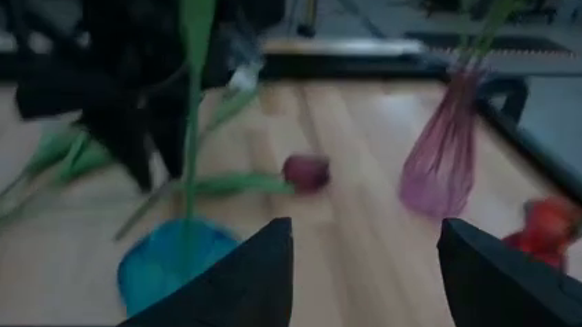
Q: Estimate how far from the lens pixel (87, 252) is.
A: 0.352 m
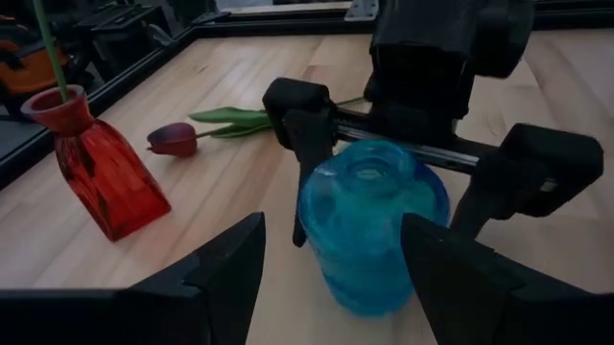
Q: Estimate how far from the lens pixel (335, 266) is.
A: 0.152 m
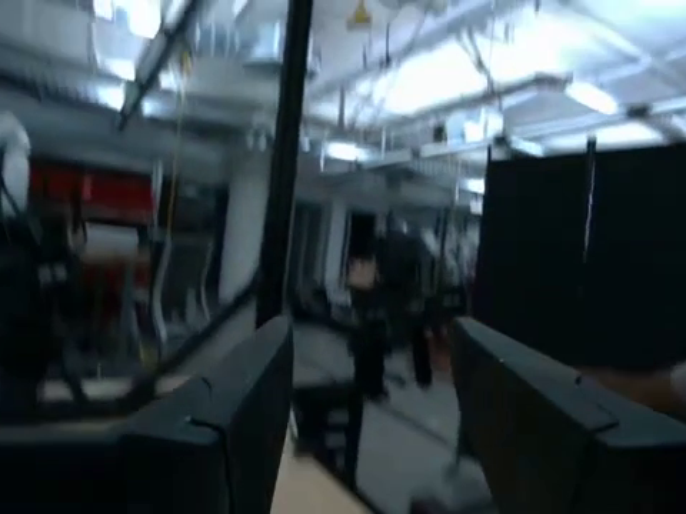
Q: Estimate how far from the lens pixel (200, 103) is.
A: 4.082 m
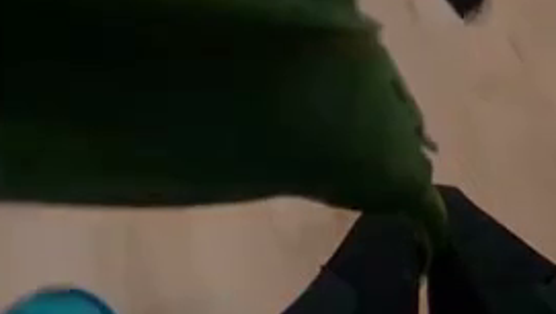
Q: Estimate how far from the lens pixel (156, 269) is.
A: 0.419 m
